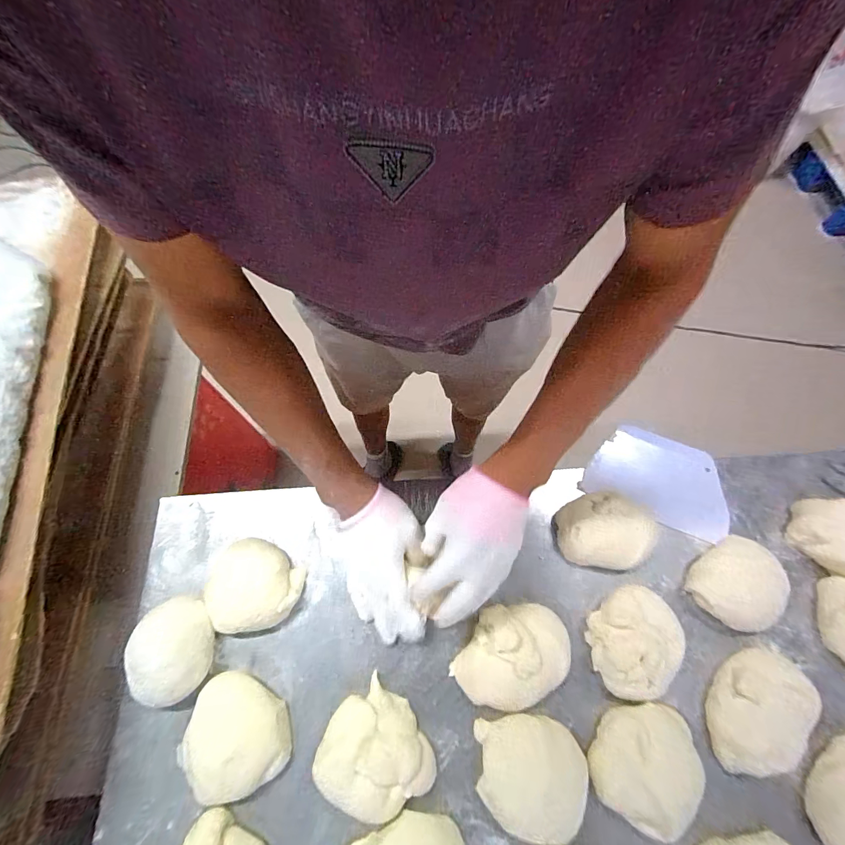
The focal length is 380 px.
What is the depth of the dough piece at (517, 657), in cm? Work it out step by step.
Opposite edges: (449, 665), (570, 664)
Real size ≈ 13.7 cm
Size in pixels = √((570 - 449)² + (665 - 664)²) = 121 px
Depth = focal length · real size / size in pixels = 380 · 13.7 / 121 = 43.0 cm
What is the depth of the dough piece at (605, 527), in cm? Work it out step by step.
Opposite edges: (553, 530), (659, 530)
Real size ≈ 13.6 cm
Size in pixels = 659 - 553 = 106 px
Depth = focal length · real size / size in pixels = 380 · 13.6 / 106 = 48.8 cm
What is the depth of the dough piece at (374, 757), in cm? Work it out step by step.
Opposite edges: (414, 713), (326, 801)
Real size ≈ 12.7 cm
Size in pixels = √((414 - 326)² + (801 - 713)²) = 124 px
Depth = focal length · real size / size in pixels = 380 · 12.7 / 124 = 38.9 cm
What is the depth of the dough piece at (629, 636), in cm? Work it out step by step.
Opposite edges: (635, 584), (635, 702)
Real size ≈ 13.4 cm
Size in pixels = 702 - 584 = 118 px
Depth = focal length · real size / size in pixels = 380 · 13.4 / 118 = 43.2 cm
